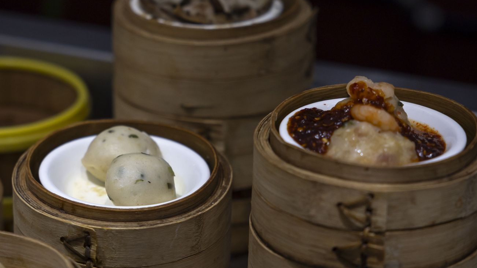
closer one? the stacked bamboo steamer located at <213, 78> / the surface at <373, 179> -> surface at <373, 179>
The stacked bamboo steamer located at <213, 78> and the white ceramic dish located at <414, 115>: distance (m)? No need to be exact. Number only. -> 0.18
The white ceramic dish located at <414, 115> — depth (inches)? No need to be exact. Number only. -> 28
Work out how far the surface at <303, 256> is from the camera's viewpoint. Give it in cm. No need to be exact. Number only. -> 67
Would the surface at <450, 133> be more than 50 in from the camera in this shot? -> no
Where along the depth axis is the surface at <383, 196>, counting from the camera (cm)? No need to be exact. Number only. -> 63
